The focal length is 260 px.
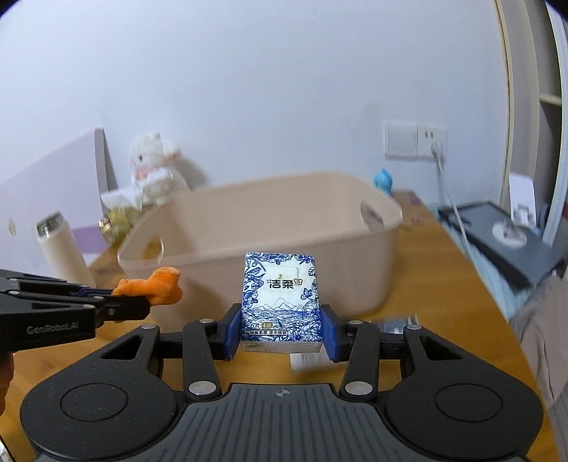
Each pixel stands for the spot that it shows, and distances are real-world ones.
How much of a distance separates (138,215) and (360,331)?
52.8 centimetres

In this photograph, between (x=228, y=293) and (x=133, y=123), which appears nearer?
(x=228, y=293)

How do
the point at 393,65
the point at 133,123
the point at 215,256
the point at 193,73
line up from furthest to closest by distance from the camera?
the point at 133,123, the point at 193,73, the point at 393,65, the point at 215,256

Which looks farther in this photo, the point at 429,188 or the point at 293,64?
the point at 429,188

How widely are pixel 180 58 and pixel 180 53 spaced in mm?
13

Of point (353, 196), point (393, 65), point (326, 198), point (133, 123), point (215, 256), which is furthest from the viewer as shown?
point (133, 123)

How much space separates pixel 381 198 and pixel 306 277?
0.19 metres

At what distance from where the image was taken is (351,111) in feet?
1.71

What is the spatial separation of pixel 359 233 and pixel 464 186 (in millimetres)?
572

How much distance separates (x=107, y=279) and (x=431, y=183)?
2.445 feet

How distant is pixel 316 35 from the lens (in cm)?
43.6

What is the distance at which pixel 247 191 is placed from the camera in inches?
14.77

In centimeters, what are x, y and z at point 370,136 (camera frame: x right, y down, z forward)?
(20.4, -25.9, 54.7)

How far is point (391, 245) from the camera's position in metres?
0.23

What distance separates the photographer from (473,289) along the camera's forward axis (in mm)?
277

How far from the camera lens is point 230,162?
62.1 centimetres

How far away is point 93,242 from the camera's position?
666mm

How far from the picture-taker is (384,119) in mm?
522

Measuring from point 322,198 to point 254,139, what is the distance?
29.6 centimetres

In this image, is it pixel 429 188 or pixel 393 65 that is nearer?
pixel 393 65

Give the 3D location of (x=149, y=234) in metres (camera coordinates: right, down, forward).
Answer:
(-0.166, -0.019, 0.303)

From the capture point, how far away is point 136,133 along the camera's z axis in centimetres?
59.3

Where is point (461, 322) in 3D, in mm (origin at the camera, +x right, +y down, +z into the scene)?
(200, 81, 240)
